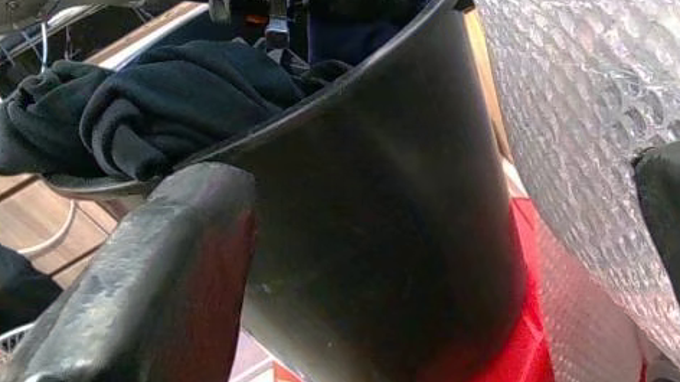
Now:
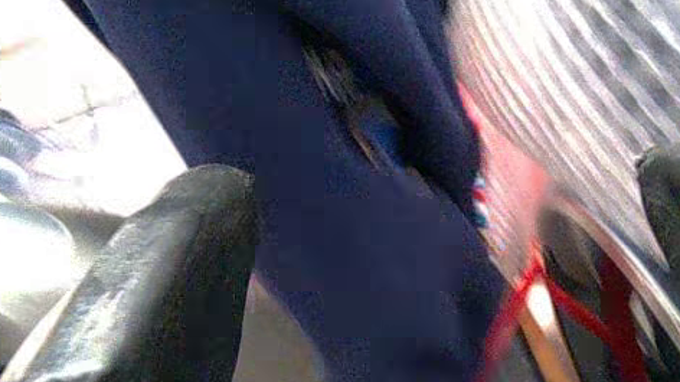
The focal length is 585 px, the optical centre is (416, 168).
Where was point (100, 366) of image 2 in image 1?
on the gripper
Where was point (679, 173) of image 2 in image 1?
on the gripper
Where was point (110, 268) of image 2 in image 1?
on the gripper
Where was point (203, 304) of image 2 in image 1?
on the gripper
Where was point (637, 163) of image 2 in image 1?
on the gripper
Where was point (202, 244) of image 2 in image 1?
on the gripper
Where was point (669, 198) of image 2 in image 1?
on the gripper
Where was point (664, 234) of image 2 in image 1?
on the gripper
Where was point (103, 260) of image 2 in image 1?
on the gripper
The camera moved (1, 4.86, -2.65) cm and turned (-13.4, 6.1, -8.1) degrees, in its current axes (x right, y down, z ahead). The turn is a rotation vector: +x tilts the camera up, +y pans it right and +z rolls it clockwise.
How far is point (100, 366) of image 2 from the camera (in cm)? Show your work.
Same point in image 1: it moves with the camera, so can't triangulate
Estimated depth ≈ 5.4 cm
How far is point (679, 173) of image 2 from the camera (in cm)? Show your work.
Same point in image 1: it moves with the camera, so can't triangulate
Estimated depth ≈ 8.7 cm
